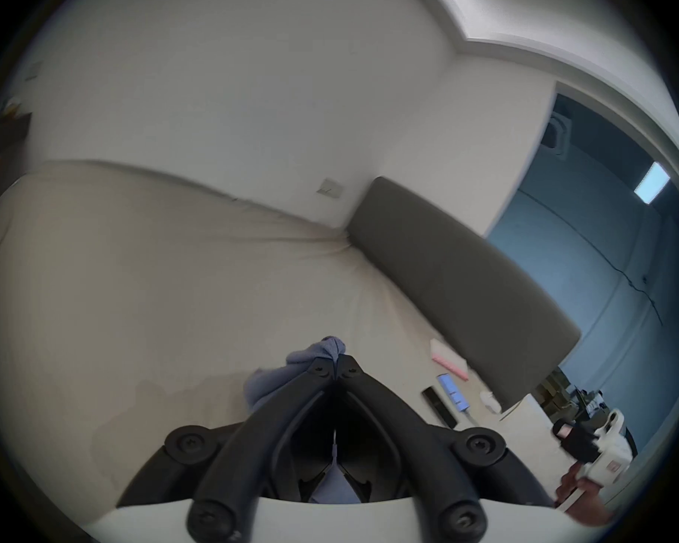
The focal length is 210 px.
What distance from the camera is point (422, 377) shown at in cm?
59.5

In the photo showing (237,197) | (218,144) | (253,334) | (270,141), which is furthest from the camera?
(237,197)

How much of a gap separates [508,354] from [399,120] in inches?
58.52

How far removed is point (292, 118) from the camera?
882mm

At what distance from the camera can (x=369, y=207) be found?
1.361 m

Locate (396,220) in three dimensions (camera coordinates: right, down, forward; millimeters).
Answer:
(335, -298, 1191)

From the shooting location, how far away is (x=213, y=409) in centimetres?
24.5

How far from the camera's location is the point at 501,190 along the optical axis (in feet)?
2.705

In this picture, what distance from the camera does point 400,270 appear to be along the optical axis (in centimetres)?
114.3

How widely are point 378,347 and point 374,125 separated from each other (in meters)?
1.249

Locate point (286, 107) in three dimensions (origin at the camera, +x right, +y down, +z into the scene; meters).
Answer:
(-0.259, -0.816, 0.824)

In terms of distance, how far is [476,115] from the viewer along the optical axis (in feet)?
2.904

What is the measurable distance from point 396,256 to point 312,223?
55.5cm

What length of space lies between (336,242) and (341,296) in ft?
1.795

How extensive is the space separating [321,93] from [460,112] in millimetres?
888

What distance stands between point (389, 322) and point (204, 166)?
1104mm

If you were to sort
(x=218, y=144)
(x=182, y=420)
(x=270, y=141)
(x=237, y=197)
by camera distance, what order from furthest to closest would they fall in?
(x=237, y=197) → (x=270, y=141) → (x=218, y=144) → (x=182, y=420)

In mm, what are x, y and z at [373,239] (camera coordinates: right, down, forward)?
(213, -203, 1309)

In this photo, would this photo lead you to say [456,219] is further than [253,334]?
Yes

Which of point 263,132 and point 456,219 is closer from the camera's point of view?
point 263,132

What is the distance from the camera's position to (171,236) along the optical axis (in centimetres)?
48.4

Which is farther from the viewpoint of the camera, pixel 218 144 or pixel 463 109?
pixel 463 109

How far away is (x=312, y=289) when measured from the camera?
68.8cm
